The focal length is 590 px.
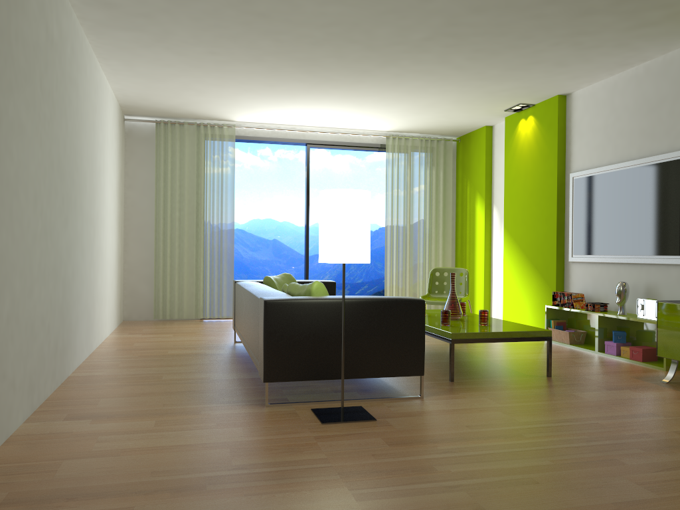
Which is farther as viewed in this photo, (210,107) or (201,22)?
(210,107)

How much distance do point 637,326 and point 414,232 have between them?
369 centimetres

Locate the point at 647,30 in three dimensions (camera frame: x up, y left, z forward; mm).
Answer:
(1722, -2364, 4524)

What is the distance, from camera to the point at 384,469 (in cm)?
245

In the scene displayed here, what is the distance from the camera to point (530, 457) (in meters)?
2.62

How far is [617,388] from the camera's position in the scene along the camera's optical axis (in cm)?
400

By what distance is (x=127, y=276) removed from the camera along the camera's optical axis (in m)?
7.62

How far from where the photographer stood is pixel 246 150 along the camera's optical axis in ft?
46.3

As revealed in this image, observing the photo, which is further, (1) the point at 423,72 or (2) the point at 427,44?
(1) the point at 423,72

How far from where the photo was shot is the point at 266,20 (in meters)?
4.39

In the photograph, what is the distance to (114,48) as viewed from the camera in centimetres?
503

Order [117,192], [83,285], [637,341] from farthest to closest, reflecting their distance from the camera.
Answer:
[117,192], [637,341], [83,285]

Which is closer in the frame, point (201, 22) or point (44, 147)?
point (44, 147)

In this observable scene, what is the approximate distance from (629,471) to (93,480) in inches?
85.7

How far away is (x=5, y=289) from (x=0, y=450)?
0.73 meters

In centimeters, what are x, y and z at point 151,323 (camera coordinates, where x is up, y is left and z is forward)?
(-86, 236, 735)

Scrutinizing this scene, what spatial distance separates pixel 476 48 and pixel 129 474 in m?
4.19

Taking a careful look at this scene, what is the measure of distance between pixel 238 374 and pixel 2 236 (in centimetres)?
208

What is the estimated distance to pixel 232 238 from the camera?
781 cm

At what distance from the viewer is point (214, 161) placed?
25.5 feet

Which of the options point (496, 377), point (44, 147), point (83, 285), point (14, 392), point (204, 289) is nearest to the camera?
point (14, 392)

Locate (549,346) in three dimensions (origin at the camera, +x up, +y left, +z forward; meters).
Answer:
(-0.68, -1.55, 4.36)

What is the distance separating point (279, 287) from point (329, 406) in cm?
218
